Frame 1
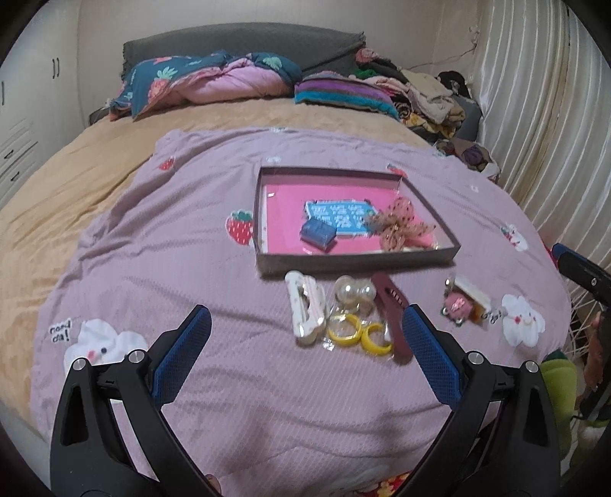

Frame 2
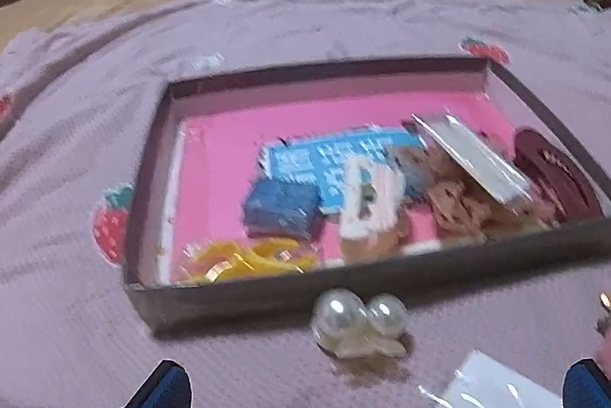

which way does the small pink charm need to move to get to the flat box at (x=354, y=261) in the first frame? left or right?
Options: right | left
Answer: left
